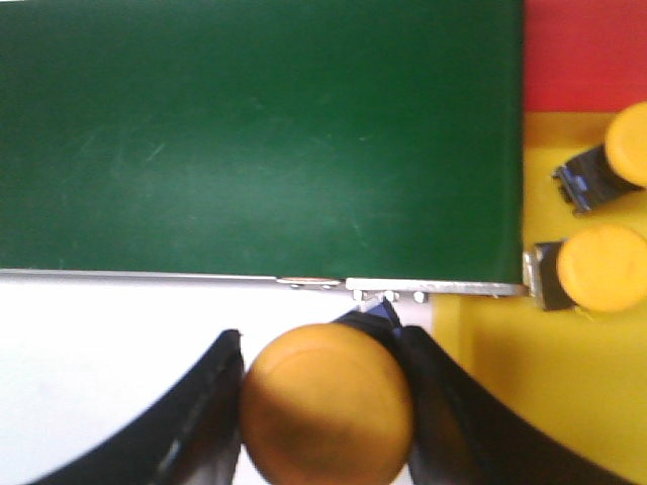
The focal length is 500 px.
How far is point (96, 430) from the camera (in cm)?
30.0
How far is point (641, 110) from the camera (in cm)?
21.2
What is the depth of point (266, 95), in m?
0.247
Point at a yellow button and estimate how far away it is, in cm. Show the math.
Location: (603, 260)
Endpoints: (602, 224), (602, 310)
Size in the image = 310 - 224 = 86 px
True size ≈ 3.5 cm
Distance = focal length × true size / size in the image = 500 × 3.5 / 86 = 20.3 cm
